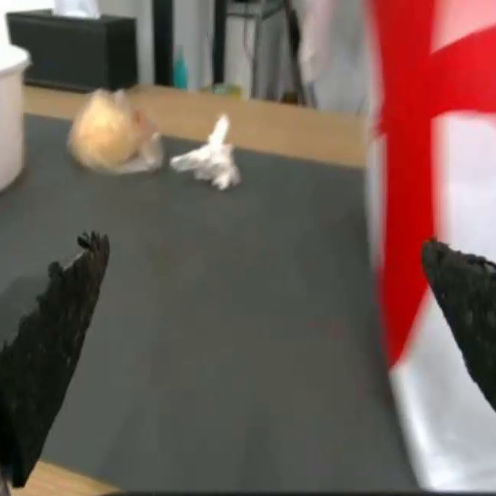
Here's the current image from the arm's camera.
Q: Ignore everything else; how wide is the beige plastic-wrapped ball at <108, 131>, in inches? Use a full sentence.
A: To fit around the beige plastic-wrapped ball at <108, 131>, the fingers should spread 3.0 in.
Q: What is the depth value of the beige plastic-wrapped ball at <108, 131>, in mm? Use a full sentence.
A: Relative to the camera, the beige plastic-wrapped ball at <108, 131> sits at a depth of 419 mm.
